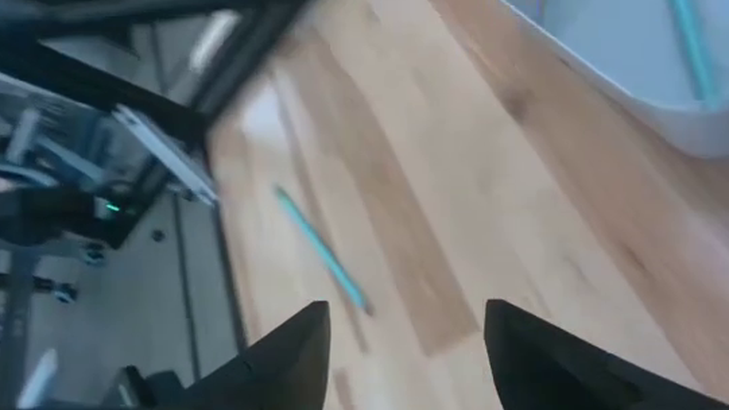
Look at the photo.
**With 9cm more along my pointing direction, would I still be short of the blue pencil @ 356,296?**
yes

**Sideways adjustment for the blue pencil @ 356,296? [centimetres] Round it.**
left: 2cm

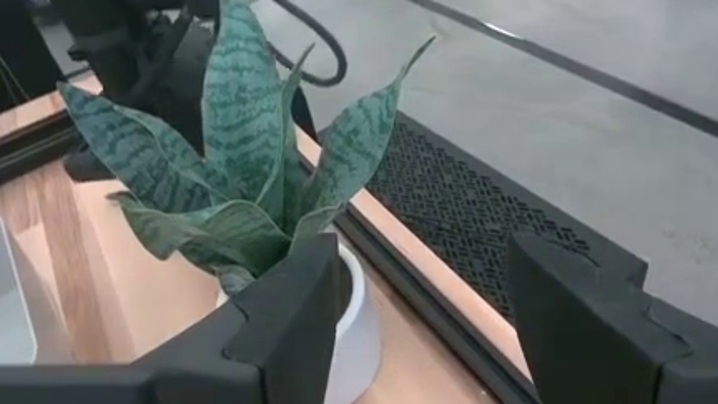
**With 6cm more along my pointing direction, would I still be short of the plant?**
yes

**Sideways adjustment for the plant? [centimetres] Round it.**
left: 7cm

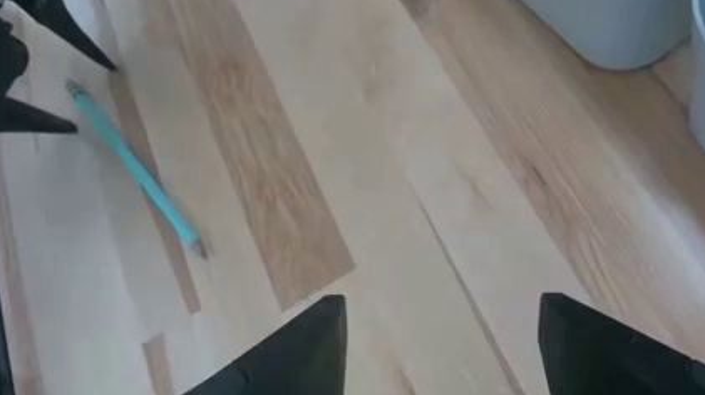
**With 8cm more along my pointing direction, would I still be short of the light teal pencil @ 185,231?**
yes

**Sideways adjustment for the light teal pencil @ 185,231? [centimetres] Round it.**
left: 13cm

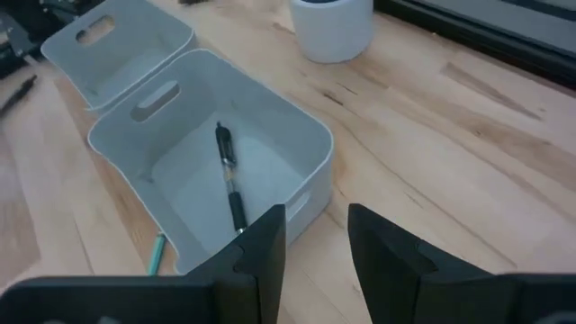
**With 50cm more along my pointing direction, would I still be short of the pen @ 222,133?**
no

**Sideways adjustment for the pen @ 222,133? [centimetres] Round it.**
left: 8cm

